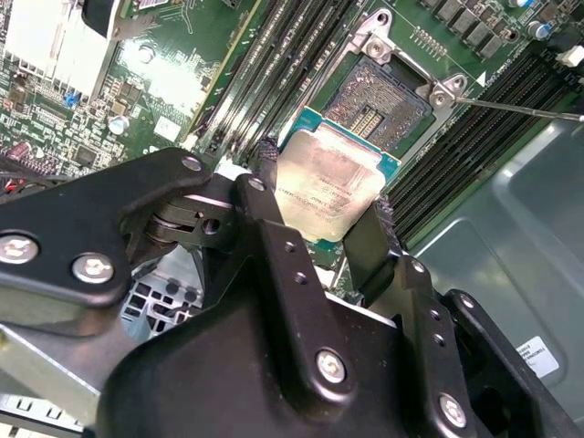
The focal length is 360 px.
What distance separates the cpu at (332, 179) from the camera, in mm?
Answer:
about 141mm
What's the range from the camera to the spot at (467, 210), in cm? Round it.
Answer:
about 24cm
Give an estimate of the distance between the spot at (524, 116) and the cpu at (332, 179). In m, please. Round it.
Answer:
about 0.14m
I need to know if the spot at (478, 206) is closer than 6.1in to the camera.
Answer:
nope
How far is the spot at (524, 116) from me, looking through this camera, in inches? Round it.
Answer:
about 8in
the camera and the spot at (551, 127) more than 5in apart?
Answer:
yep
